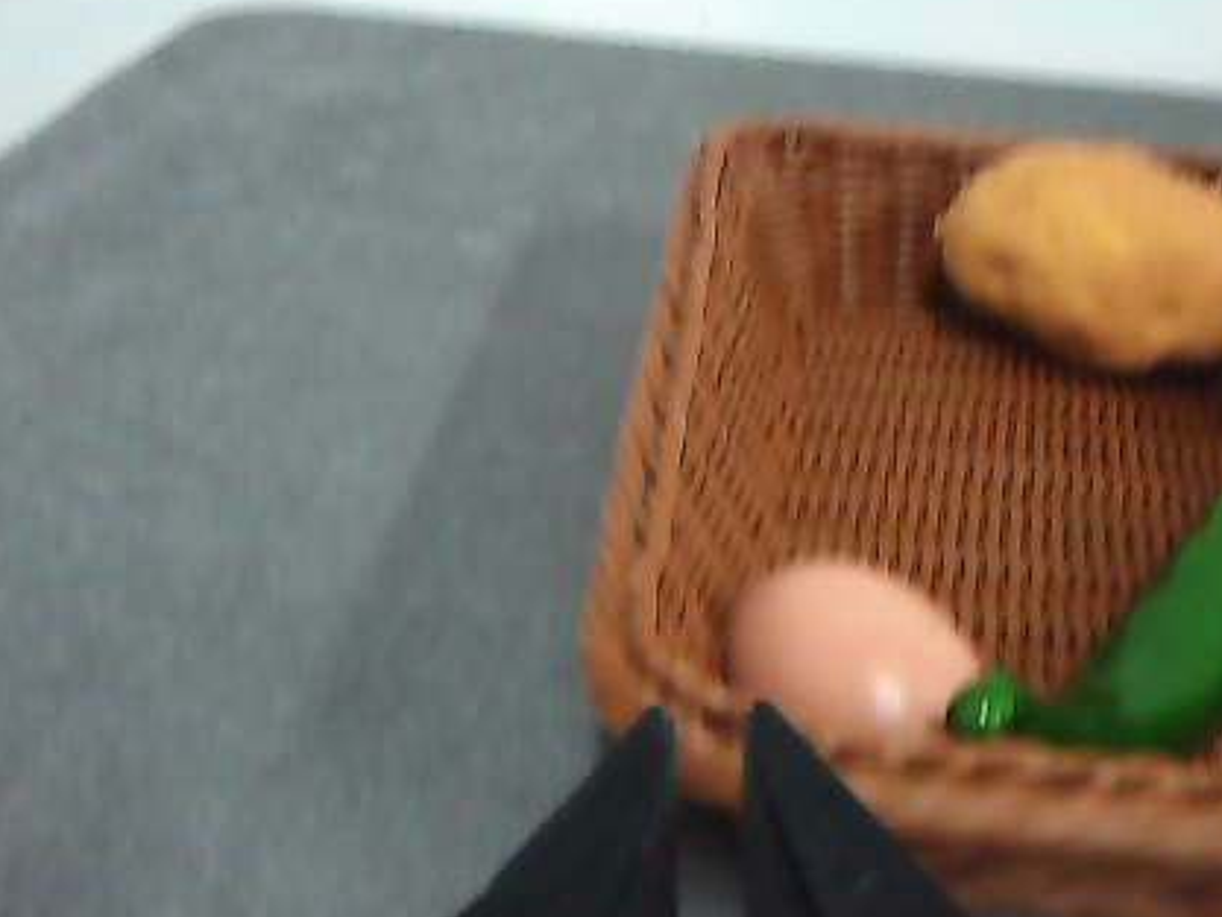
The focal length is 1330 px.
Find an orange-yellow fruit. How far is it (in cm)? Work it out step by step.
Location: (1103, 253)
Edges: (1055, 352), (1149, 150)
Size in pixels = √((1149 − 1055)² + (352 − 150)²) = 223 px
Real size ≈ 6.9 cm
Depth = focal length × real size ÷ size in pixels = 1330 × 6.9 ÷ 223 = 41.2 cm
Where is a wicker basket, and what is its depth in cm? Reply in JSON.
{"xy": [839, 408], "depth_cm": 38.9}
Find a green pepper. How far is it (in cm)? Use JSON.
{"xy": [1202, 616], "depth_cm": 27.3}
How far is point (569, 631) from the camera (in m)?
0.31
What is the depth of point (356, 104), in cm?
59.5
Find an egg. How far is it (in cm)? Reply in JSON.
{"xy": [845, 654], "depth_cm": 24.4}
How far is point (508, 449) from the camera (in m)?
0.37
